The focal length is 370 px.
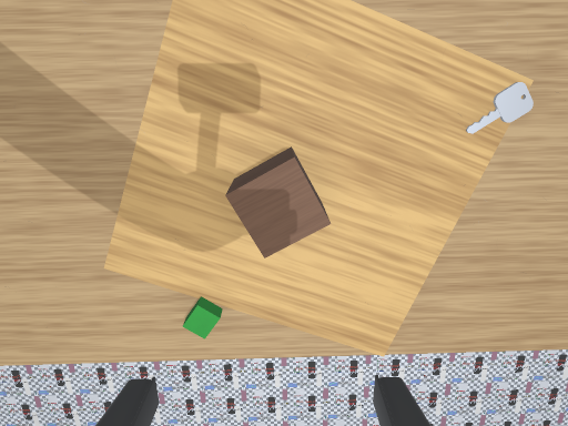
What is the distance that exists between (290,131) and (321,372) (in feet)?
4.536

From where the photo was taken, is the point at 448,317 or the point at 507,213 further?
the point at 448,317

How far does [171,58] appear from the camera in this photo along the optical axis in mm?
300

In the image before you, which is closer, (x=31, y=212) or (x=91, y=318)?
(x=31, y=212)

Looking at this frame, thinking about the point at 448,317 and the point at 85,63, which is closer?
the point at 85,63

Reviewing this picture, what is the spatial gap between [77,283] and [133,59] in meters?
0.217

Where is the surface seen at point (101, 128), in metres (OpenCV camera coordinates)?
(-0.156, -0.072, 0.316)

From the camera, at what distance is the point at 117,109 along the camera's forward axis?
312 millimetres

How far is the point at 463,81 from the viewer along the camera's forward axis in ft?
1.014

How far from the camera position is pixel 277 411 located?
5.088 ft

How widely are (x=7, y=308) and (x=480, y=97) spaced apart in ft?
1.586

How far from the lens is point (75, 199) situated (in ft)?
1.097

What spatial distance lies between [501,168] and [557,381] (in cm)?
168.4

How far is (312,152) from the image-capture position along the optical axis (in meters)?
0.325

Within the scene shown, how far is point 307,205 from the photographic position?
278 mm

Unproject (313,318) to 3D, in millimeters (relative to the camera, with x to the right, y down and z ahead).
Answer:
(30, 107, 375)

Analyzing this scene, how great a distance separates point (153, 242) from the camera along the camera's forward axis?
13.68 inches
